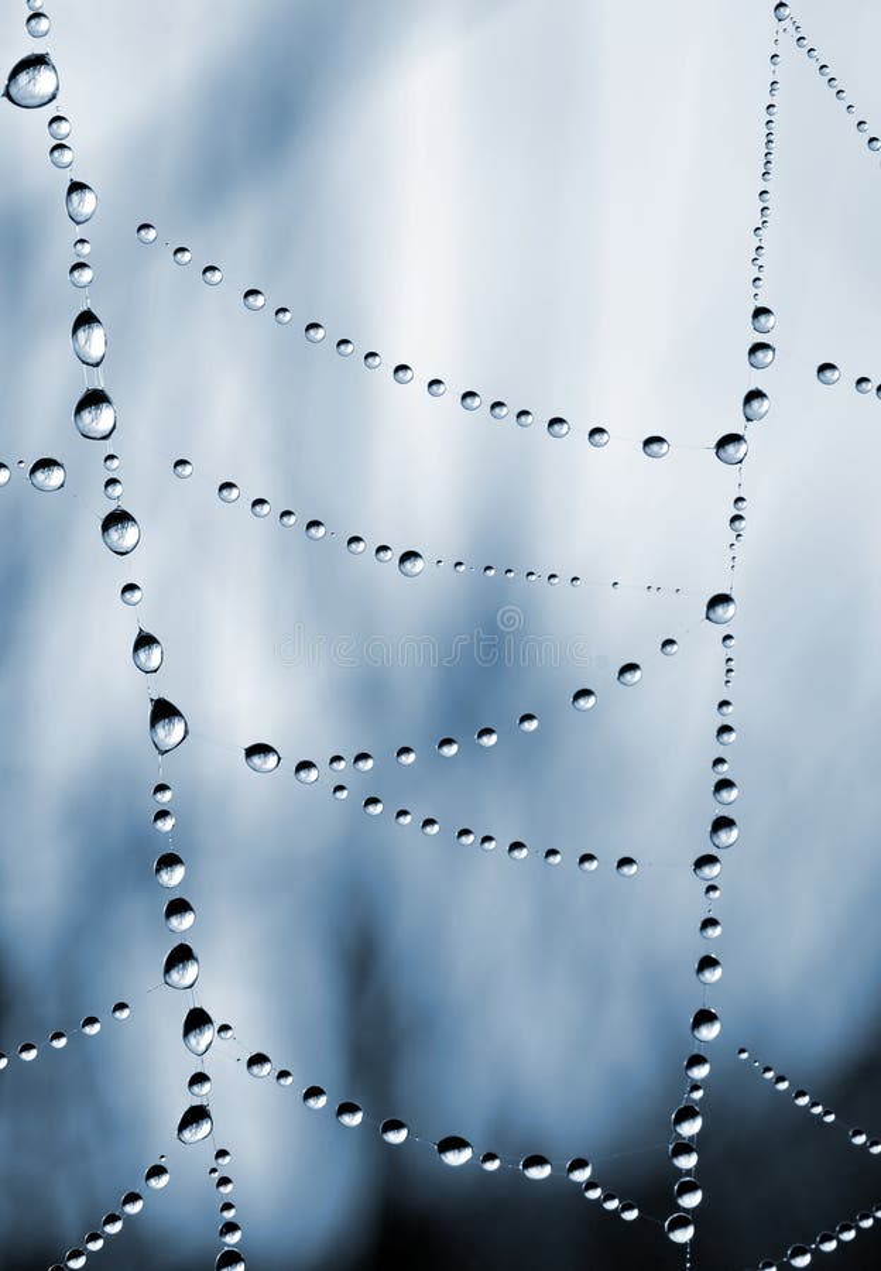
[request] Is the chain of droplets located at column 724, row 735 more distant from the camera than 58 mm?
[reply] No.
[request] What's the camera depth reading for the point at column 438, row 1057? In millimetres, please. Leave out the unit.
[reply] 40
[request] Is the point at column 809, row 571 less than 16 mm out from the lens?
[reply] No.
